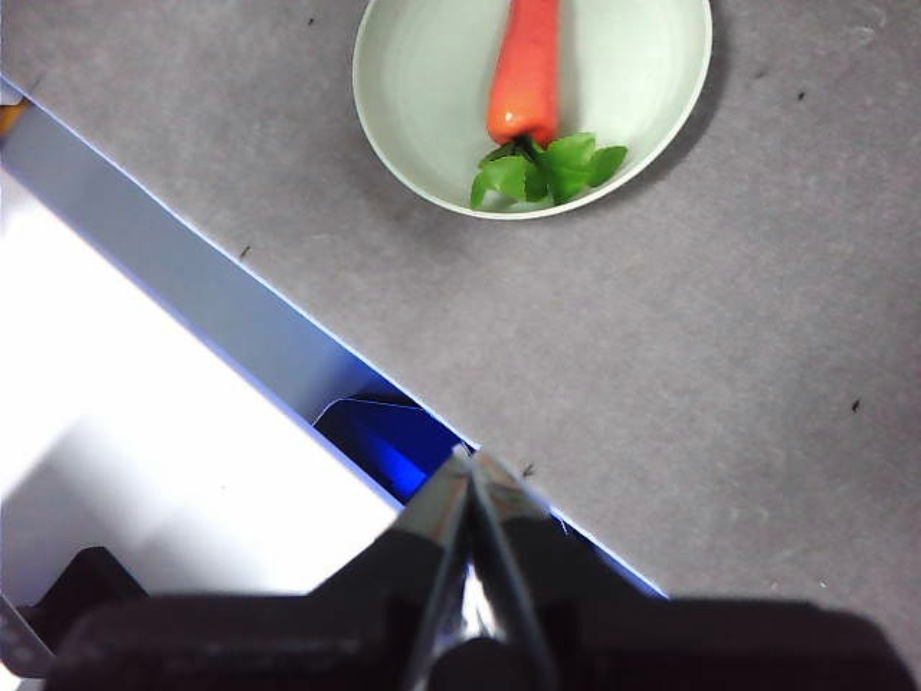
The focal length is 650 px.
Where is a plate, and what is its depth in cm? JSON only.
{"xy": [635, 56], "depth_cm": 36.8}
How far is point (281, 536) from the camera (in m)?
0.38
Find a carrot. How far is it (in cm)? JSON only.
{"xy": [523, 100], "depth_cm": 33.7}
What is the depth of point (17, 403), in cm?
41.9
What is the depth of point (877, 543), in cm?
30.1
